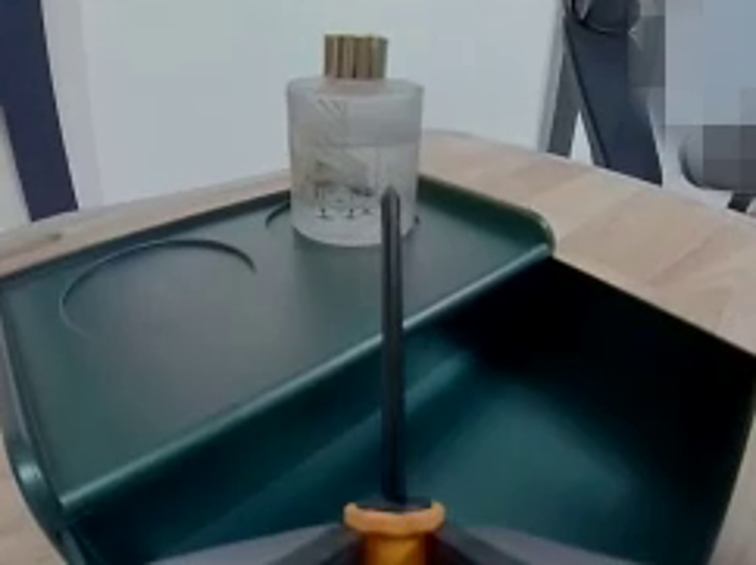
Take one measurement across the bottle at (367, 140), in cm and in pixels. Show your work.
Physical size ~ 6.0 cm
Opposite edges: (288, 140), (420, 140)
Apparent size = 420 - 288 = 132 px
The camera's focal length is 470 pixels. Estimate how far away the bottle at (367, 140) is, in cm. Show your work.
Depth = focal length * physical size / apparent size = 470 * 6.0 / 132 = 21.4 cm
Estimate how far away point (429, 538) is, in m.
0.10
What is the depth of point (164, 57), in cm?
69.6
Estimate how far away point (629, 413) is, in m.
0.21
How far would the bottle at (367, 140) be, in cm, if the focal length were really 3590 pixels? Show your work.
Depth = focal length * physical size / apparent size = 3590 * 6.0 / 132 = 163.2 cm
